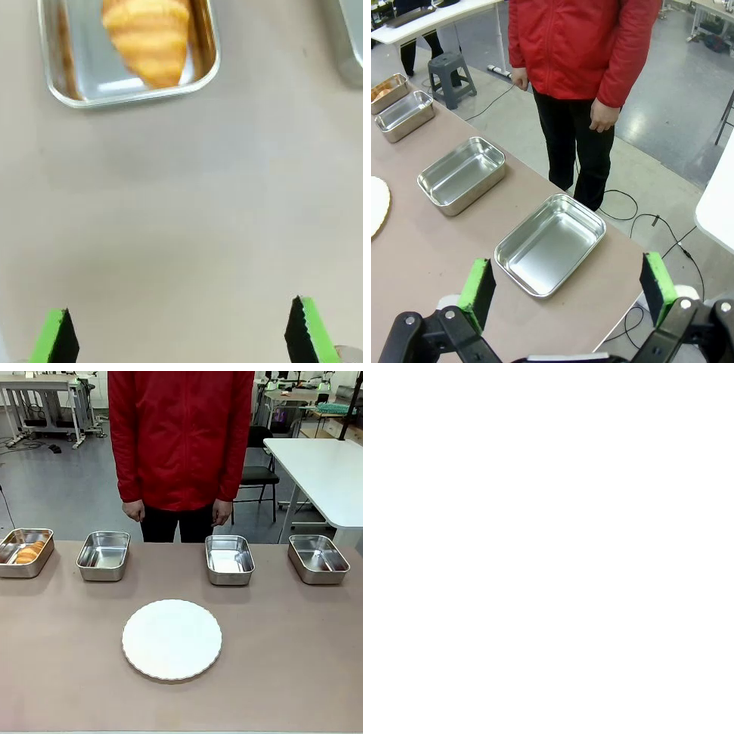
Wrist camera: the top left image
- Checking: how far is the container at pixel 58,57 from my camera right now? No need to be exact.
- 11 inches
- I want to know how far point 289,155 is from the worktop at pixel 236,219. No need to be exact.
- 3 inches
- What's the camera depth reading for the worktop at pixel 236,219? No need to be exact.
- 13 inches
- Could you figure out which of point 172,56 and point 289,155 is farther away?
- point 289,155
